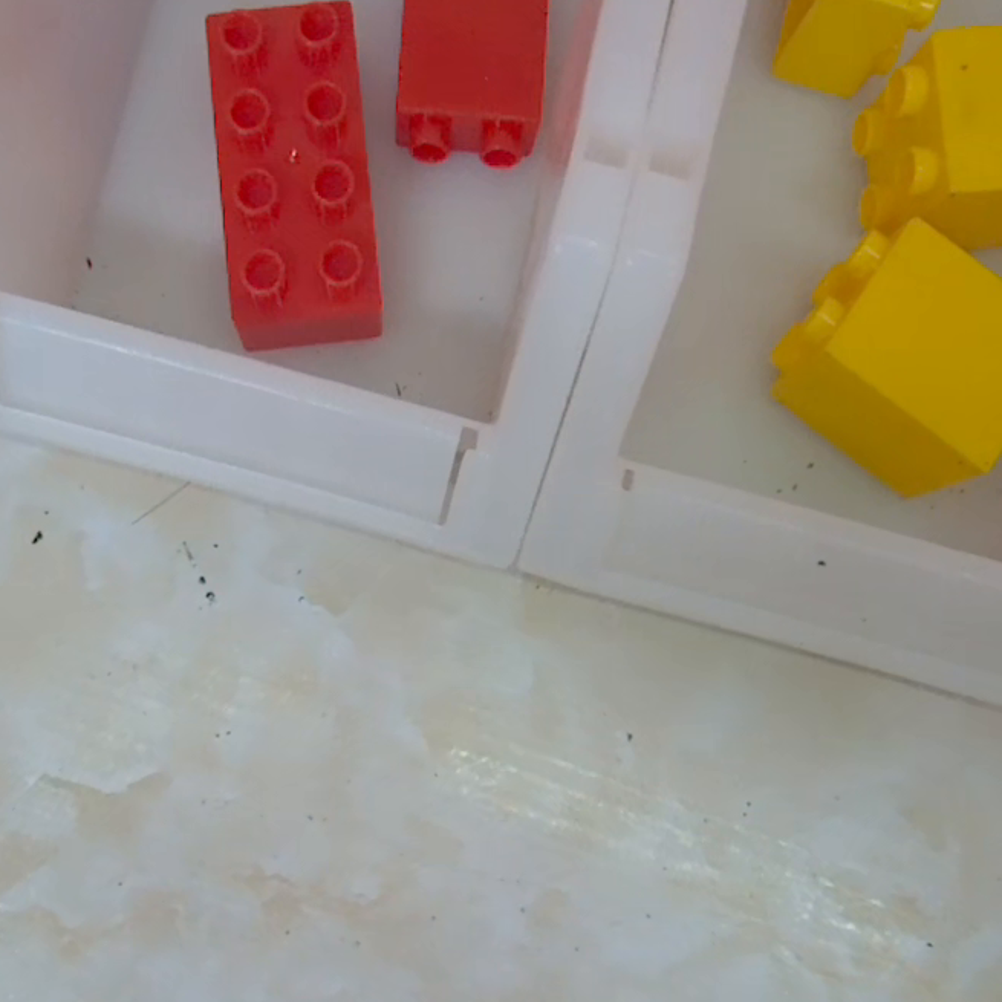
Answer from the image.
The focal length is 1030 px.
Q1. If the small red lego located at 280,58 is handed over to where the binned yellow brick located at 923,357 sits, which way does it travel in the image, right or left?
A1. right

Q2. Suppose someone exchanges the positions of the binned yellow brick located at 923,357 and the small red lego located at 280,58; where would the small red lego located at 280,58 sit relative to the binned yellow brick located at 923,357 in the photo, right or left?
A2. right

